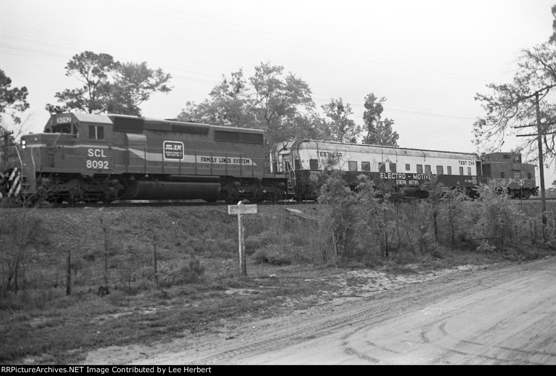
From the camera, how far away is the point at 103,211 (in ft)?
57.2

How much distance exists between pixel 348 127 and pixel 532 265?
104 ft

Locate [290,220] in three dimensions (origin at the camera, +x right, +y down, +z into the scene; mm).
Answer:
(504, 1321, 20484)

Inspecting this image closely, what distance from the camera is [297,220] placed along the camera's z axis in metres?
20.4

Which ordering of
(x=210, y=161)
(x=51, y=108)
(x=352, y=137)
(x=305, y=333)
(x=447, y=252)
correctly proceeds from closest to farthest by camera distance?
(x=305, y=333) < (x=447, y=252) < (x=210, y=161) < (x=51, y=108) < (x=352, y=137)

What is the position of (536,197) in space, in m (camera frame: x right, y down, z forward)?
(23.73, 0.85, 45.56)

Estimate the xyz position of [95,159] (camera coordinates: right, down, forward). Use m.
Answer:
(-7.16, -1.11, 19.47)

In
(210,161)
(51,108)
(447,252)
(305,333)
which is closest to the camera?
(305,333)

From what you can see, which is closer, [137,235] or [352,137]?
[137,235]

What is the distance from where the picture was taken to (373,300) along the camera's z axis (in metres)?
10.5

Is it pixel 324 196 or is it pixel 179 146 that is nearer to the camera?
pixel 324 196

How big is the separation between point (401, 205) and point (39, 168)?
1508cm

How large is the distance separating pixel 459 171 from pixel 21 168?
87.2 feet

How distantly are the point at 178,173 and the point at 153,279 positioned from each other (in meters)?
10.5

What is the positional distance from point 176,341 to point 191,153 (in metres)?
15.8

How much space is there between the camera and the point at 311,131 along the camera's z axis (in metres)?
41.6

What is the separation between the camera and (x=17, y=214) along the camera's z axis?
37.6ft

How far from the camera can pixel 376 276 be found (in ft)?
45.2

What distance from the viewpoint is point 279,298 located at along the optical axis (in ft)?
33.6

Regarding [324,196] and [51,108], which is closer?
[324,196]

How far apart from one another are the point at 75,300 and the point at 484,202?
17.2 meters

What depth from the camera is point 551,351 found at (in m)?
6.41

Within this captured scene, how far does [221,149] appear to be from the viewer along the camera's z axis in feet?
77.4
